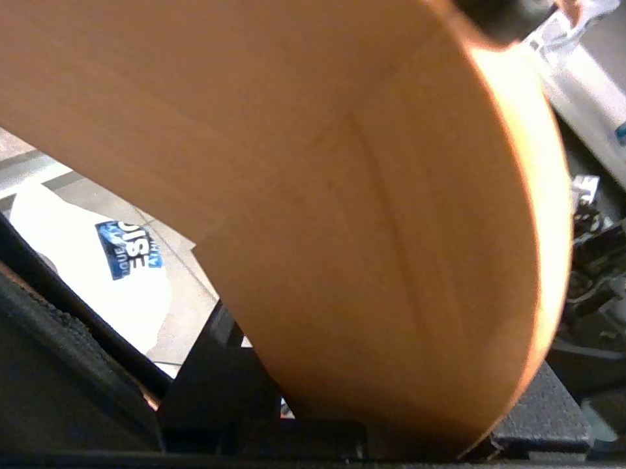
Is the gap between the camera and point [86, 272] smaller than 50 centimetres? no
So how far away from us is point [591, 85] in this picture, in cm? ~144.3 centimetres
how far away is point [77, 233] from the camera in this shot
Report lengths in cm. ~93.3 centimetres
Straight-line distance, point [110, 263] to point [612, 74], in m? ~1.689 metres
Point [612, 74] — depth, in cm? ~147.1 centimetres
